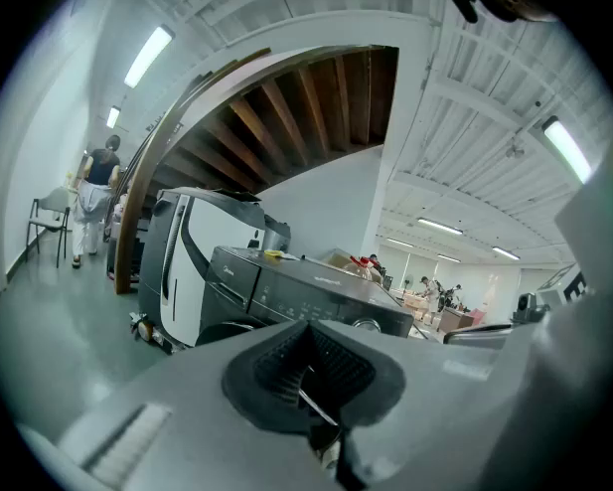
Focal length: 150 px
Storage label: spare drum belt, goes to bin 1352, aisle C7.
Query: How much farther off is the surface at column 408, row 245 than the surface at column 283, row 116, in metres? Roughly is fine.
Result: The surface at column 408, row 245 sits 2.9m further back.
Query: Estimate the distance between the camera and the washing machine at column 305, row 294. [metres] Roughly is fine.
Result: Close to 0.3m.
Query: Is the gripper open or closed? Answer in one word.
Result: Closed
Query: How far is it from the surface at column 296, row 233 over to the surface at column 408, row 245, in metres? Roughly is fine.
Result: Around 3.9m, point to point.
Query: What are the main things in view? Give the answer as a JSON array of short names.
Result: ["wooden staircase", "dark grey appliance", "white and grey machine", "folding chair", "people", "ceiling lights", "gripper"]
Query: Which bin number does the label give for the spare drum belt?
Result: Bin 1352
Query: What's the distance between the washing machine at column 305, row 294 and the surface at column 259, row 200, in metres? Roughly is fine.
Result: I'd say 0.7m.
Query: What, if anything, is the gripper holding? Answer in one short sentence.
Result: The gripper doesn't appear to be holding anything.
